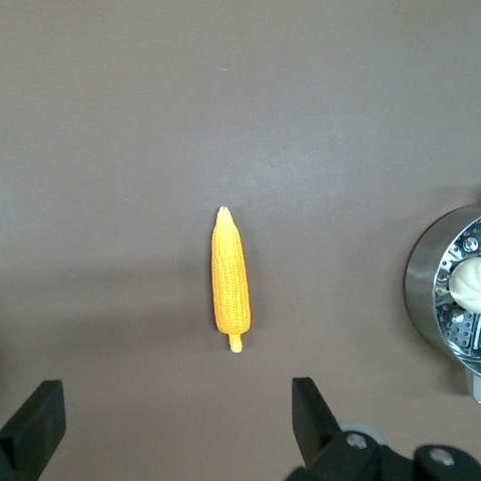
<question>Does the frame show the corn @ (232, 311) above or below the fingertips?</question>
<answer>Above.</answer>
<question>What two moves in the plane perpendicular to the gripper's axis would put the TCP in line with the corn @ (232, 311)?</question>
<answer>Right 5.3 cm, down 7.9 cm.</answer>
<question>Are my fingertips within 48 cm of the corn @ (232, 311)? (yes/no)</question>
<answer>Yes.</answer>
